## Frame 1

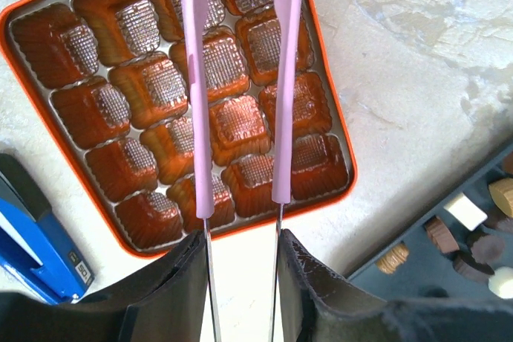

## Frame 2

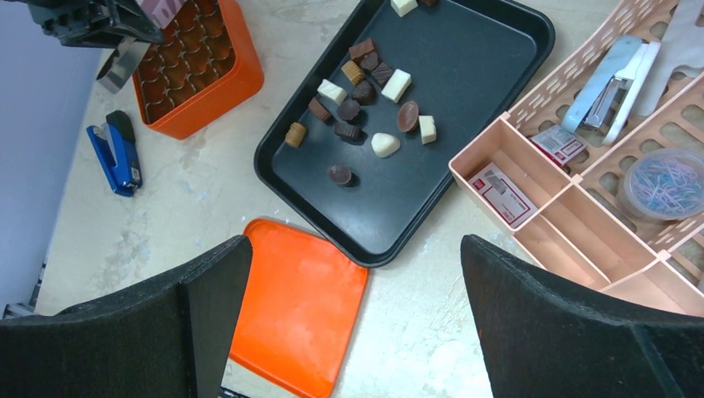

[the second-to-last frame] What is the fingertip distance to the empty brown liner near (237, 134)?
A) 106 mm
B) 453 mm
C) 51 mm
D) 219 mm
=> A
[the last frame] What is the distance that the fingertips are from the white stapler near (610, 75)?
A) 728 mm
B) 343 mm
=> B
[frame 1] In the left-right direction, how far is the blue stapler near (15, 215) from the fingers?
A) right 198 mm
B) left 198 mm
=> B
